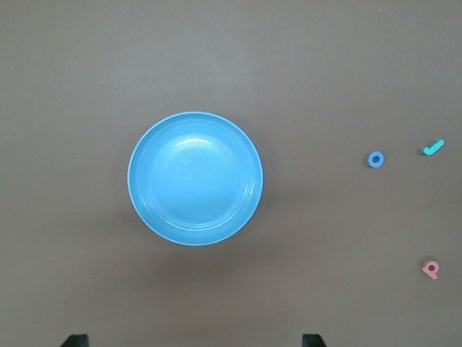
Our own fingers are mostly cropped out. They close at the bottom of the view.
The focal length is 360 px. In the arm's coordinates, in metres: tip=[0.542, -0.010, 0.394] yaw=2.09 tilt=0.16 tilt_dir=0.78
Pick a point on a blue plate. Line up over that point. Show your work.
Blue plate: pixel (194, 169)
Where the gripper would land: (201, 185)
Gap right in the image: about -0.009 m
Gap up in the image: about 0.024 m
Image right, in the arm's axes = (cos(yaw), sin(yaw)) = (cos(2.09), sin(2.09)) = (-0.496, 0.868)
Image up, in the arm's axes = (-sin(yaw), cos(yaw)) = (-0.868, -0.496)
Move = gap right * image right + gap up * image up = -0.009 * (-0.496, 0.868) + 0.024 * (-0.868, -0.496) = (-0.016, -0.020) m
New position = tip + move = (0.542, -0.010) + (-0.016, -0.020) = (0.526, -0.030) m
Length of the move = sqrt((-0.016)^2 + (-0.020)^2) = 0.026 m
Lined up already (within 0.02 m)? 0.026 >= 0.02, so no
